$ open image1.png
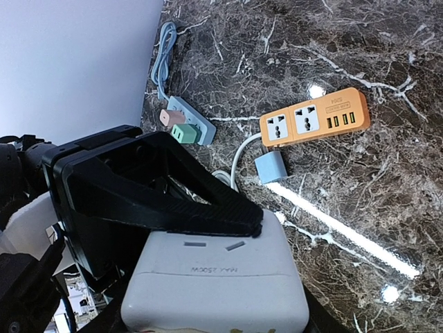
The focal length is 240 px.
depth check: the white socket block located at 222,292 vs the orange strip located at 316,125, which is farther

The orange strip

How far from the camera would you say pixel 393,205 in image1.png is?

9.1in

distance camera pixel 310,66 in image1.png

12.2in

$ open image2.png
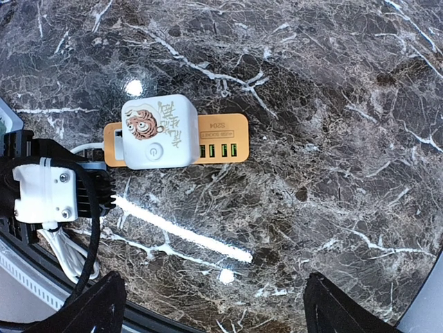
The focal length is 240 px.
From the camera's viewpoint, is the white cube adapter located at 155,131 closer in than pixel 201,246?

Yes

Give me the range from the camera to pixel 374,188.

10.0in

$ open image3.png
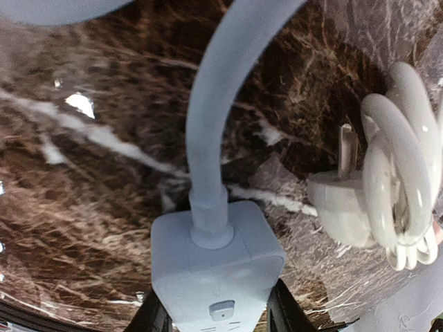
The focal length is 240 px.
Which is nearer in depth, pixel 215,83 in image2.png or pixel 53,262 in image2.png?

Pixel 215,83 in image2.png

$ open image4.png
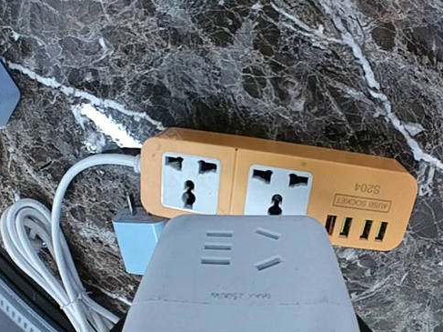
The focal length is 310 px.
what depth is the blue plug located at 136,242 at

7.9in

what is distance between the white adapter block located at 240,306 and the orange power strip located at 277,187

4.0in

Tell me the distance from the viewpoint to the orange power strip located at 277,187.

6.5in

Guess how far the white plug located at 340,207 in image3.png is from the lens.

2.6in

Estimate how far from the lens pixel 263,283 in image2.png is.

11.0in

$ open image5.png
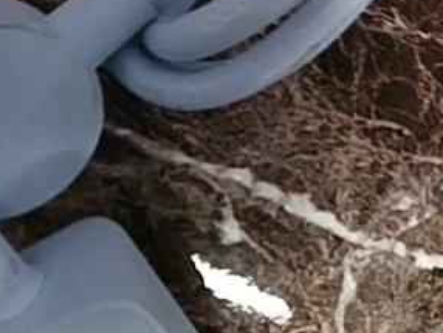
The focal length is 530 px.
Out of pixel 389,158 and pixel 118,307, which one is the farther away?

Pixel 389,158

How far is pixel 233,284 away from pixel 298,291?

0.8in

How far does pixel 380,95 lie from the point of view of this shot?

5.2in

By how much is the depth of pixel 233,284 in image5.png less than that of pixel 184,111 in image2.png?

1.2in

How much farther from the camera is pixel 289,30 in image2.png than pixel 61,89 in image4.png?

1.3in

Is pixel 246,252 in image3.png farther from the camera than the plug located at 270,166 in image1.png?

No

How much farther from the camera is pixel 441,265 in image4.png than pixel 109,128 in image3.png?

4.9in

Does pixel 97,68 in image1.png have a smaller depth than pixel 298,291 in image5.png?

No

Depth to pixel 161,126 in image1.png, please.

26.2in

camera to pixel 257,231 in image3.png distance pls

3.1in

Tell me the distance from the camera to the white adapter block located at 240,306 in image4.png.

2.7in

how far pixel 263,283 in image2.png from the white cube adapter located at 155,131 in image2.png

9.1in

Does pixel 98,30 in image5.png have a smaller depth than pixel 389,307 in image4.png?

Yes

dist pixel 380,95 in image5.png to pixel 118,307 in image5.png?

3.4in

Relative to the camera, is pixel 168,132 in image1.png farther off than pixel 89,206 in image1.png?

Yes

